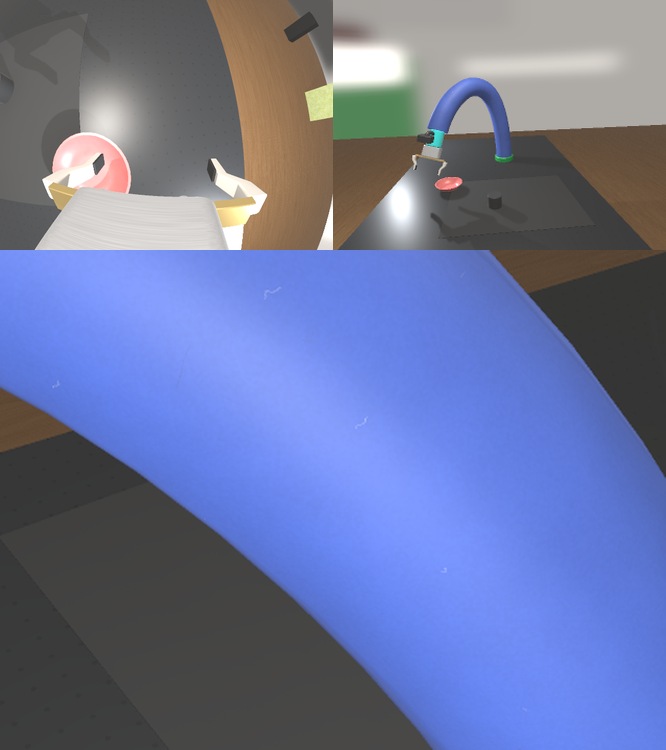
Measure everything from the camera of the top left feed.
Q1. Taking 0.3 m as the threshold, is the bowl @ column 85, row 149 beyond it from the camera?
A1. No.

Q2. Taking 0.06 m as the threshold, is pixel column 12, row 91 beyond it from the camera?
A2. Yes.

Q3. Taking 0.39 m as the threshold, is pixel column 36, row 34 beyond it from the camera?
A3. No.

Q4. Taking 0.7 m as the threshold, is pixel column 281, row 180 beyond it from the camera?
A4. Yes.

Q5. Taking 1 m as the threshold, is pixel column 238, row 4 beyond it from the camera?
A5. Yes.

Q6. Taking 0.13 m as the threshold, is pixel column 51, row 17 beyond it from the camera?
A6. Yes.

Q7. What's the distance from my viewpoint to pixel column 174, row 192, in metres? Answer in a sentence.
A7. It's roughly 0.188 m from the lens.

